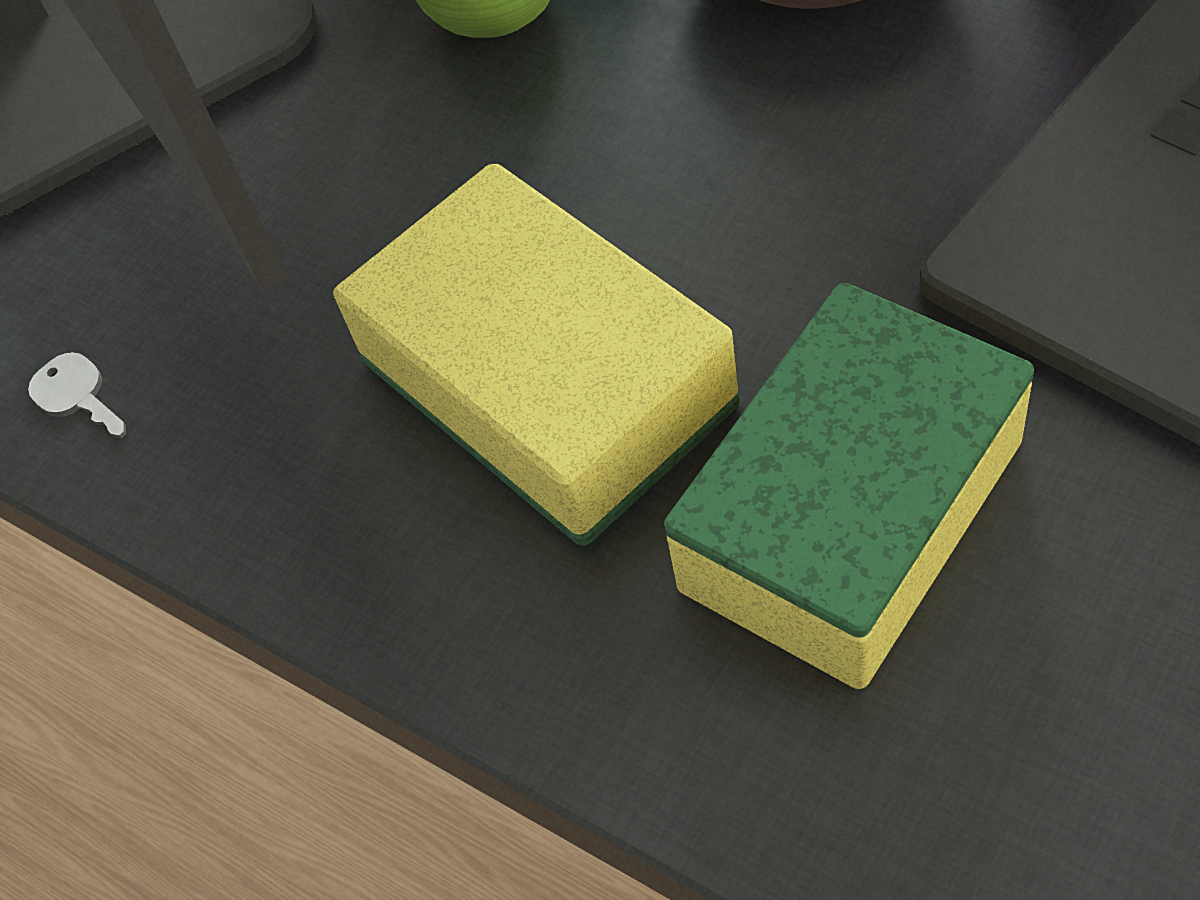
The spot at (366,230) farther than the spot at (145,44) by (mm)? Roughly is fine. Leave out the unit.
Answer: 199
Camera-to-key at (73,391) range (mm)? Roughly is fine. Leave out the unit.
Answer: 531
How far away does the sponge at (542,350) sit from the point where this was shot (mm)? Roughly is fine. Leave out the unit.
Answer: 468
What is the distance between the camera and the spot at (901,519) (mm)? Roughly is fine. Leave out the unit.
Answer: 419
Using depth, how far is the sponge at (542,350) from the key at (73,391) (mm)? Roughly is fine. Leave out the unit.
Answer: 176
